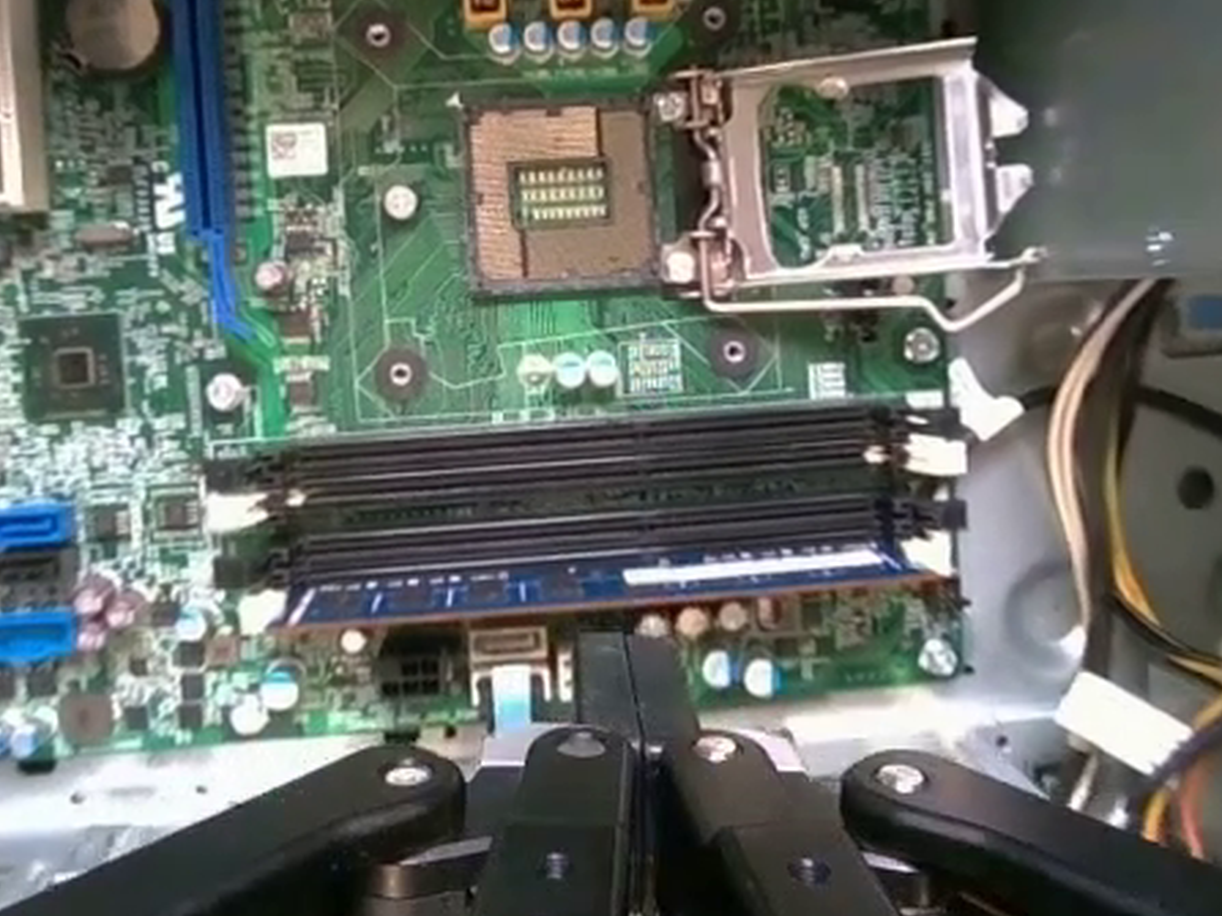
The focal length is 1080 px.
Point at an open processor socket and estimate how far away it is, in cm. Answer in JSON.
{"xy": [556, 195], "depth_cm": 24.1}
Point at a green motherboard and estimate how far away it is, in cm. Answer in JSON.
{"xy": [381, 296], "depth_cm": 24.1}
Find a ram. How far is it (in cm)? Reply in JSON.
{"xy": [597, 589], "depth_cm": 22.5}
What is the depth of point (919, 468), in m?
0.234
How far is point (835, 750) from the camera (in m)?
0.256
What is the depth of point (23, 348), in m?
0.238
